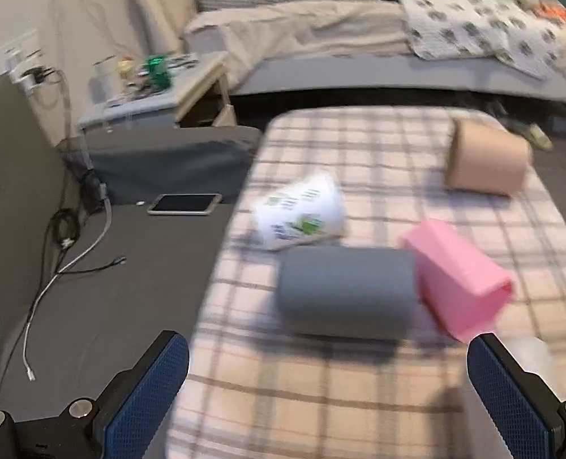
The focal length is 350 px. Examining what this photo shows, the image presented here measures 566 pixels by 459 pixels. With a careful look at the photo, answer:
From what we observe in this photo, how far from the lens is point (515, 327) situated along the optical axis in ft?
0.781

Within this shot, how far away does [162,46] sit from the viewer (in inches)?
49.08

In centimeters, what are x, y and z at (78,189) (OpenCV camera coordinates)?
(-52.8, -10.3, 77.9)

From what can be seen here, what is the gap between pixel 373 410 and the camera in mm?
219

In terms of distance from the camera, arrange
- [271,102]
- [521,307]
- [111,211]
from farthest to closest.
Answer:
1. [271,102]
2. [111,211]
3. [521,307]

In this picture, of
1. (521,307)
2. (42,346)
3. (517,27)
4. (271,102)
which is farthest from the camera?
(271,102)

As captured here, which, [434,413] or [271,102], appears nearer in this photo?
[434,413]

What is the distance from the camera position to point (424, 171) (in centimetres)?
41.1

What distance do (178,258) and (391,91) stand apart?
117.3cm

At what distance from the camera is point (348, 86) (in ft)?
4.172

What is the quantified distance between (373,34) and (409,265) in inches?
47.86

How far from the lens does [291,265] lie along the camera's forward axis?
0.248 metres

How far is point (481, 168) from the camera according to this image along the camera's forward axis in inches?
12.73

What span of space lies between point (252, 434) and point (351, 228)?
0.224 meters

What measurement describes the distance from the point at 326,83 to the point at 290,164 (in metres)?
0.962

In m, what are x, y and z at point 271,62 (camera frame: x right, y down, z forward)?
(-0.060, -0.653, 1.257)

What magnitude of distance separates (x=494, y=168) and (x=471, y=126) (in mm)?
53

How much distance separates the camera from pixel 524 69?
1.024 m

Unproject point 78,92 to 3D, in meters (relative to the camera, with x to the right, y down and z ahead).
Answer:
(-0.680, -0.440, 0.933)

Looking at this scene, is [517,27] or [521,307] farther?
[517,27]

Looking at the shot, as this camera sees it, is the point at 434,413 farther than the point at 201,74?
No

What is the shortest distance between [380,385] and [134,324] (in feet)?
1.524

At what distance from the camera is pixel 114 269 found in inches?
25.83
